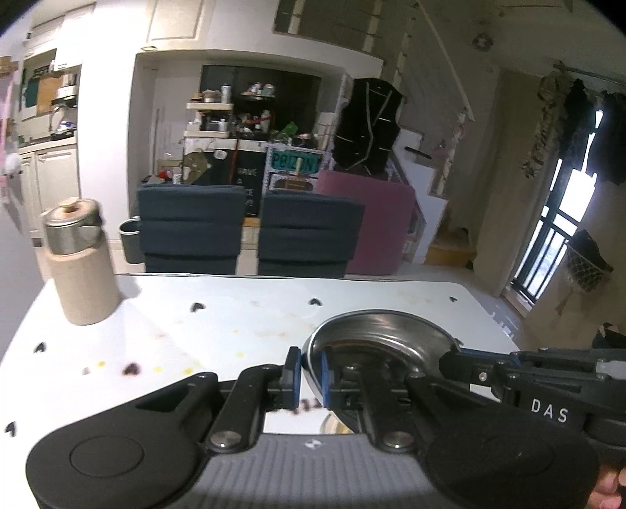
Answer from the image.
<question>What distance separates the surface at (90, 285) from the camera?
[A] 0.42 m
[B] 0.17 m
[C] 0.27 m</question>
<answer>[A]</answer>
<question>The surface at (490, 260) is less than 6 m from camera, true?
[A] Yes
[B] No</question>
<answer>[A]</answer>
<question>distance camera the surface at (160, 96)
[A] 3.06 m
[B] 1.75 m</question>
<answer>[B]</answer>
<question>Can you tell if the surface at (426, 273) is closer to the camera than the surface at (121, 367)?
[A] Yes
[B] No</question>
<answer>[B]</answer>
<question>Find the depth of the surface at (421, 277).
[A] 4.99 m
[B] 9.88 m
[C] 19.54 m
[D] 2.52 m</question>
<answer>[D]</answer>
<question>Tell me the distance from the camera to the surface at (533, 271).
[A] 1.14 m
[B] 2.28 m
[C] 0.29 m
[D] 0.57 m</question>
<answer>[B]</answer>
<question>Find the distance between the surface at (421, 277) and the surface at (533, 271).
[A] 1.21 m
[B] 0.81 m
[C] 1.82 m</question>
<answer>[A]</answer>
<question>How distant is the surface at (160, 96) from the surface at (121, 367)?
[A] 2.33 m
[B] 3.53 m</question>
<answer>[A]</answer>
